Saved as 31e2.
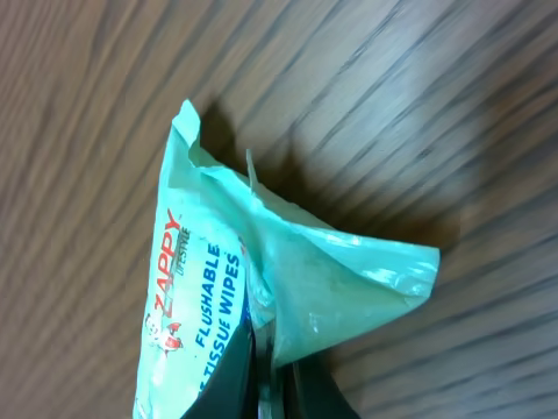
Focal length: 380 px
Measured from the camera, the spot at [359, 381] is 12 centimetres away.
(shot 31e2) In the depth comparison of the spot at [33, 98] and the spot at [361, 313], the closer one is the spot at [361, 313].
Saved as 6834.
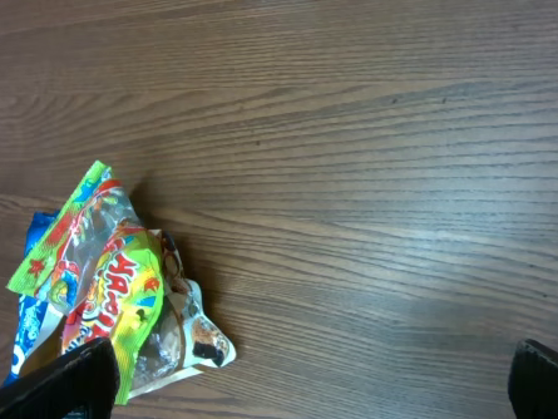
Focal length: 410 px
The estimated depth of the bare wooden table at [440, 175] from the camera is 31 centimetres.
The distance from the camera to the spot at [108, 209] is 36 centimetres.
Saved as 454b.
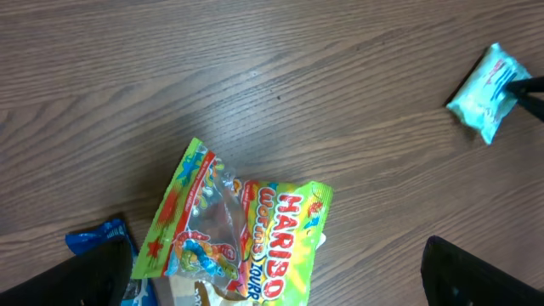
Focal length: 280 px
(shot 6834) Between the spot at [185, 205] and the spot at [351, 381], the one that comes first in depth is the spot at [351, 381].
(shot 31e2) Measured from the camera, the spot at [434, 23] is 9 centimetres away.
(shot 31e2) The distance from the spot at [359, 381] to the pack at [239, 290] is 6 centimetres.
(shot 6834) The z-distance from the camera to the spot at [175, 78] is 43 centimetres.
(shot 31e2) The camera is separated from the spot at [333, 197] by 11 centimetres.
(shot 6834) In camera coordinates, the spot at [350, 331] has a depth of 33 centimetres.
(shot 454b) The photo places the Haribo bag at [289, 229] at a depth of 28 centimetres.
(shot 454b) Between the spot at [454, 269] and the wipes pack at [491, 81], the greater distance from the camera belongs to the wipes pack at [491, 81].
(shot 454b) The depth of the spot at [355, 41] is 36 centimetres.
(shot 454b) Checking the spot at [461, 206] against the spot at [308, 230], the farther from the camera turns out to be the spot at [461, 206].
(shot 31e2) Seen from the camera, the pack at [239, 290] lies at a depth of 9 centimetres.
